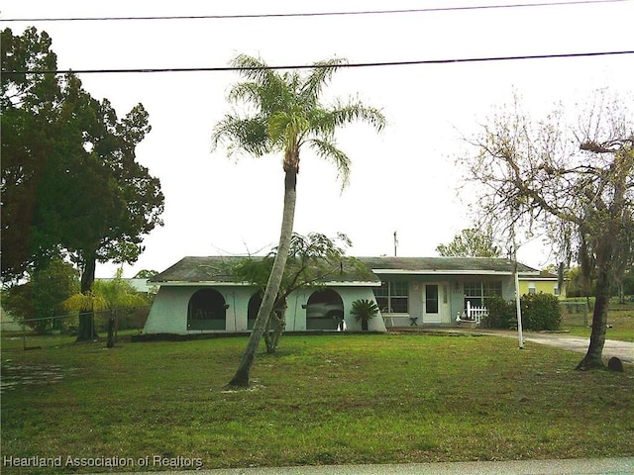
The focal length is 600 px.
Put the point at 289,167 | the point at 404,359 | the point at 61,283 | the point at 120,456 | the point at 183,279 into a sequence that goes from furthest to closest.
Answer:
the point at 61,283, the point at 183,279, the point at 404,359, the point at 289,167, the point at 120,456

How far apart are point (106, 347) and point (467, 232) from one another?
14.4 meters

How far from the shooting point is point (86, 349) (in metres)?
21.4

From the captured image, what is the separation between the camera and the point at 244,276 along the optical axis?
57.4 ft

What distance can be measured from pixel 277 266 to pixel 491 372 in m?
5.44

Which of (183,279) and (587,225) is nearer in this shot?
(587,225)

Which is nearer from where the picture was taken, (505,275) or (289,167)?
(289,167)

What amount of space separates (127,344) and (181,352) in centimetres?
506

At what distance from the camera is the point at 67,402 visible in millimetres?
10445

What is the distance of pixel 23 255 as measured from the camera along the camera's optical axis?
1248 cm

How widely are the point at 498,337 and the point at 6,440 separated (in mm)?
17720

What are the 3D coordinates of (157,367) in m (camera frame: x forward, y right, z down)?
(14.95, -3.96, 3.22)

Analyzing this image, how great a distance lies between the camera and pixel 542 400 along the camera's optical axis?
10539 mm

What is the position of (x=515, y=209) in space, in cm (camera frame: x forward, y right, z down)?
(1245, 409, -58)

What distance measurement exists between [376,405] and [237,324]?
16.1m

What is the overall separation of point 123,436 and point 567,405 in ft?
23.2

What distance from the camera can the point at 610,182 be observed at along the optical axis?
446 inches

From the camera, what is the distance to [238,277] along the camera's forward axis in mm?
18391

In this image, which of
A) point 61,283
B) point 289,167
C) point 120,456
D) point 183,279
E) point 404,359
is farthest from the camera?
point 61,283

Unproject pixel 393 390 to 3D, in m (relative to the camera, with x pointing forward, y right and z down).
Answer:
(11.29, 1.43, 2.86)

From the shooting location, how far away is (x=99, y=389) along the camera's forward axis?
11742mm

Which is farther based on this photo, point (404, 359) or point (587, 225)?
point (404, 359)

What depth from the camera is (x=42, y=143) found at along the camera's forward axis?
472 inches
